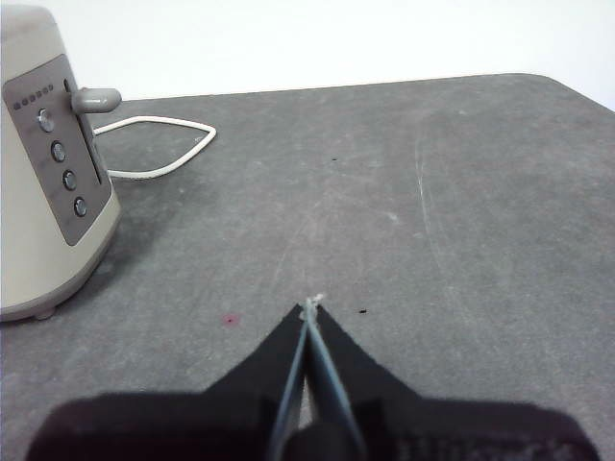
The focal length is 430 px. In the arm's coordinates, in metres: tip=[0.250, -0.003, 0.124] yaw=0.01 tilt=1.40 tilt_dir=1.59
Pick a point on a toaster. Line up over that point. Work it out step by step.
Toaster: pixel (43, 174)
Going straight down, the gripper lands: below the picture
Offset right in the picture ≈ -0.168 m
Offset up in the picture ≈ 0.148 m
Picture right, in the arm's axes = (cos(yaw), sin(yaw)) = (cos(0.01), sin(0.01)) = (1.000, 0.010)
Picture up, in the arm's axes = (-sin(yaw), cos(yaw)) = (-0.010, 1.000)
Move = offset right × picture right + offset up × picture up = -0.168 × (1.000, 0.010) + 0.148 × (-0.010, 1.000) = (-0.169, 0.146) m
New position = tip + move = (0.250, -0.003) + (-0.169, 0.146) = (0.081, 0.143) m
Distance to move = √((-0.169)² + 0.146²) = 0.223 m
Already lined up (within 0.02 m)? 0.223 ≥ 0.02, so no
